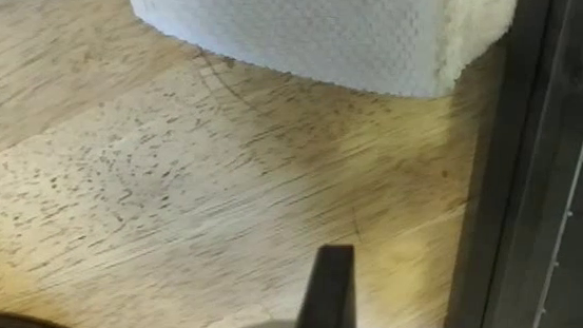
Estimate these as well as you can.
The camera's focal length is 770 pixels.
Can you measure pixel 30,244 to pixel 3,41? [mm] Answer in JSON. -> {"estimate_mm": 98}
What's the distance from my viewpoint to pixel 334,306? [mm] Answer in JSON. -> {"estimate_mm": 130}
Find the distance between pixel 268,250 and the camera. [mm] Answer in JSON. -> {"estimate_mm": 393}
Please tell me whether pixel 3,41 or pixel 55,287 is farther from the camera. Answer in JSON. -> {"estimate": "pixel 55,287"}
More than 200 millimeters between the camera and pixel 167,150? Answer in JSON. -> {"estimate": true}
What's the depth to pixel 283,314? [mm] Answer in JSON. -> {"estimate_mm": 414}
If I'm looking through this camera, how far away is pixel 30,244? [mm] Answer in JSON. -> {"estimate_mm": 383}
